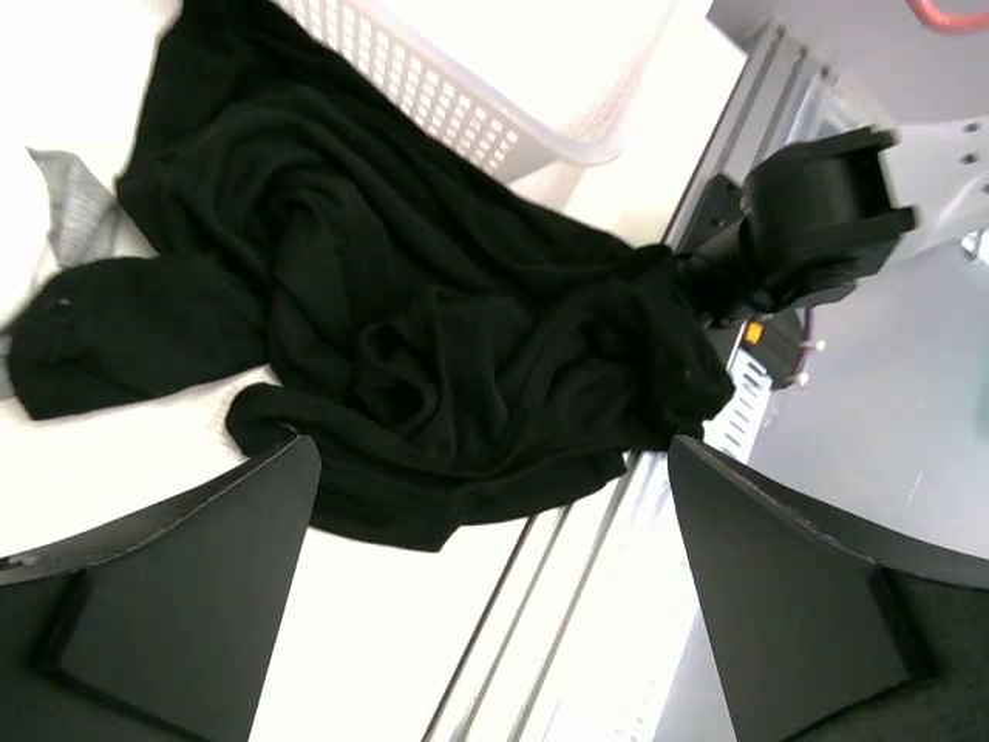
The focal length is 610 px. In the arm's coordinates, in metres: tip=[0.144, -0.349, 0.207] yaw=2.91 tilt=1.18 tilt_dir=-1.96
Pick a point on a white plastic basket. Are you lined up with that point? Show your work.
White plastic basket: pixel (399, 45)
Spot straight below the gripper: (371, 498)
Offset right in the image: about -0.010 m, after correcting for the viewing angle (in raw pixels, the point is right of the landing spot)
Offset up in the image: about 0.217 m
Image right, in the arm's axes = (cos(yaw), sin(yaw)) = (cos(2.91), sin(2.91)) = (-0.973, 0.230)
Image up, in the arm's axes = (-sin(yaw), cos(yaw)) = (-0.230, -0.973)
Move = offset right * image right + offset up * image up = -0.010 * (-0.973, 0.230) + 0.217 * (-0.230, -0.973) = (-0.040, -0.213) m
Target = tip + move = (0.144, -0.349) + (-0.040, -0.213) = (0.104, -0.562) m
Length of the move = sqrt((-0.040)^2 + (-0.213)^2) = 0.217 m
Lined up (within 0.02 m)? 0.217 >= 0.02, so no
